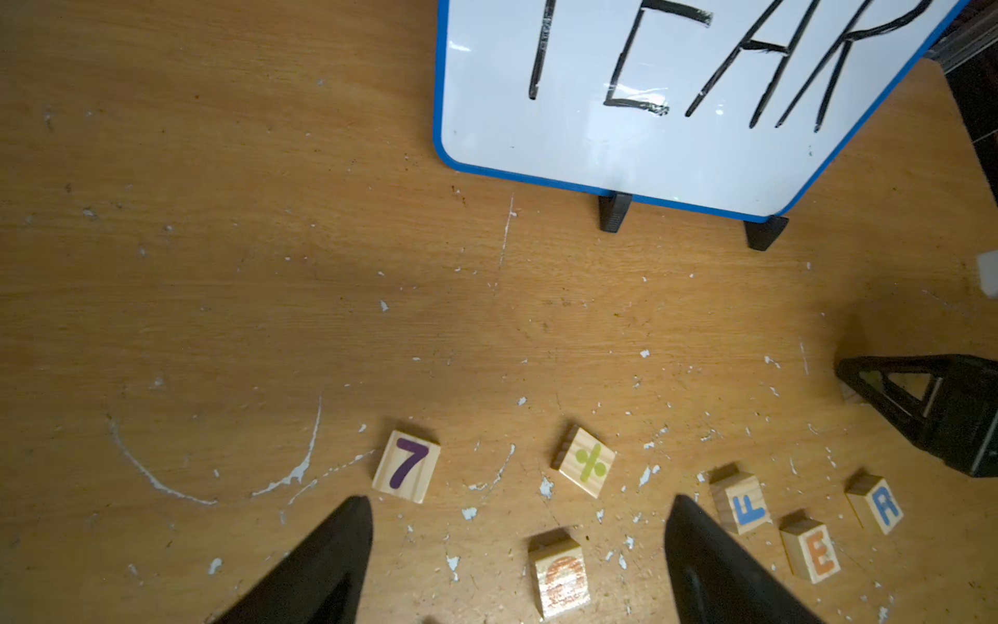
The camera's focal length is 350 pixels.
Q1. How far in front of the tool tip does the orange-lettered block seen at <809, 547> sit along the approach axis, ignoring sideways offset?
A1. 9.0 centimeters

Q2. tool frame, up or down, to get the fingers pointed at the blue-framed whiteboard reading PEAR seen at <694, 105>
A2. Up

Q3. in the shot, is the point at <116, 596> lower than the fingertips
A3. Yes

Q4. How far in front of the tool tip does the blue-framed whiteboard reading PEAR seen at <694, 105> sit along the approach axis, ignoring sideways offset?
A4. 20.3 centimeters

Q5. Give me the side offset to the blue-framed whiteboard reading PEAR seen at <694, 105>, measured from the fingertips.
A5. Right: 12.5 centimeters

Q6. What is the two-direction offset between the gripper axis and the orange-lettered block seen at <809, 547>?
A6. Right: 21.9 centimeters; down: 16.7 centimeters

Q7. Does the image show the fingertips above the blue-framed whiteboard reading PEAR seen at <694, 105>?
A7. No

